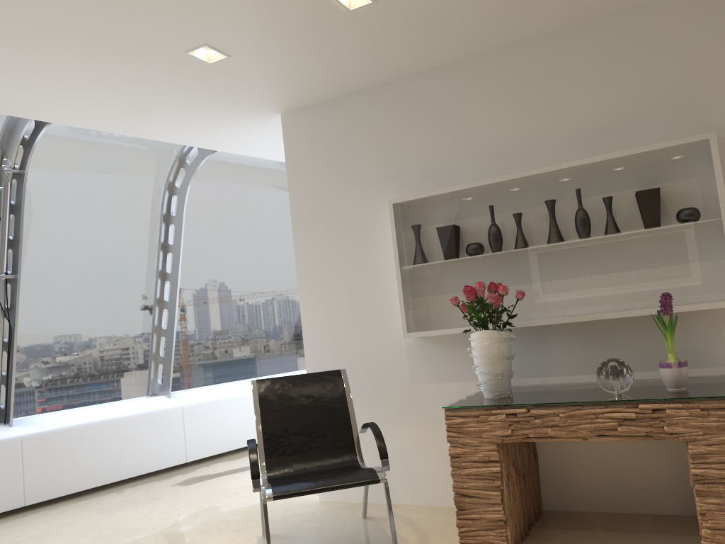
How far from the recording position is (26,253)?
5554mm

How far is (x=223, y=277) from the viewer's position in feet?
23.6

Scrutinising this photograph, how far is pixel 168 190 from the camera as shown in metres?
6.45

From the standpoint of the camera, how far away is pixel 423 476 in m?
4.18

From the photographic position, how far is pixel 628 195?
3.48 metres

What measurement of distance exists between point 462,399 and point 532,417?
0.53 m

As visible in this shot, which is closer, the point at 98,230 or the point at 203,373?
the point at 98,230

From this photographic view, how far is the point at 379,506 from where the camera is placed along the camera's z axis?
4254mm

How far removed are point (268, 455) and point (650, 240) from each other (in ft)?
8.26

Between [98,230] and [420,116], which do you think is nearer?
[420,116]

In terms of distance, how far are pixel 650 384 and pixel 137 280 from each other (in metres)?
4.92

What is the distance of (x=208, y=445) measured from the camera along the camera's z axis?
258 inches

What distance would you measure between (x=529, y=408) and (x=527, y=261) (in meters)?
0.97

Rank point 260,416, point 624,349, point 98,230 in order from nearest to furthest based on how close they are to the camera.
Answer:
1. point 624,349
2. point 260,416
3. point 98,230

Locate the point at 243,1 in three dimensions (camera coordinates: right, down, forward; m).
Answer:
(-0.60, -1.36, 3.15)

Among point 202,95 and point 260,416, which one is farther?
point 202,95

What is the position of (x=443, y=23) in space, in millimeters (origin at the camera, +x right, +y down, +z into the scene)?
(467, -1433, 3615)

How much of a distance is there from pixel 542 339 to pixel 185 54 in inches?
107

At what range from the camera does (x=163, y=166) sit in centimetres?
629

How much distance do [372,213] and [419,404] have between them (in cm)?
135

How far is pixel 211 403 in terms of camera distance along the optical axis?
665 cm

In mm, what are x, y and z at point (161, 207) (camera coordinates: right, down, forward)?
(-2072, -669, 6480)

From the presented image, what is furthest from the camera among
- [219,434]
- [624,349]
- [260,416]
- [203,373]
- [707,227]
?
[203,373]
